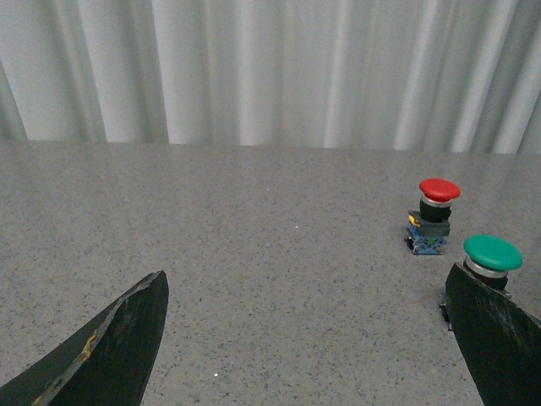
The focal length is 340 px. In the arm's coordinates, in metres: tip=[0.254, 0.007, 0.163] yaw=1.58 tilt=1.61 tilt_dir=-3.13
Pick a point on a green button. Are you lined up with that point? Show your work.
Green button: at (490, 253)
Where the gripper would land if it went straight down: below the image
Offset right in the image ≈ 0.154 m
Offset up in the image ≈ 0.123 m
Image right, in the arm's axes = (cos(yaw), sin(yaw)) = (cos(1.58), sin(1.58)) = (-0.009, 1.000)
Image up, in the arm's axes = (-sin(yaw), cos(yaw)) = (-1.000, -0.009)
Move = offset right × image right + offset up × image up = 0.154 × (-0.009, 1.000) + 0.123 × (-1.000, -0.009) = (-0.124, 0.153) m
Target = tip + move = (0.254, 0.007) + (-0.124, 0.153) = (0.130, 0.160) m
Distance to move = √((-0.124)² + 0.153²) = 0.197 m
Lined up (within 0.02 m)? 0.197 ≥ 0.02, so no
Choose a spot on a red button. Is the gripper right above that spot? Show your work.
Red button: at (433, 216)
Where the gripper would land if it went straight down: below the image
Offset right in the image ≈ 0.160 m
Offset up in the image ≈ 0.221 m
Image right, in the arm's axes = (cos(yaw), sin(yaw)) = (cos(1.58), sin(1.58)) = (-0.009, 1.000)
Image up, in the arm's axes = (-sin(yaw), cos(yaw)) = (-1.000, -0.009)
Move = offset right × image right + offset up × image up = 0.160 × (-0.009, 1.000) + 0.221 × (-1.000, -0.009) = (-0.222, 0.158) m
Target = tip + move = (0.254, 0.007) + (-0.222, 0.158) = (0.032, 0.165) m
Distance to move = √((-0.222)² + 0.158²) = 0.272 m
Lined up (within 0.02 m)? 0.272 ≥ 0.02, so no
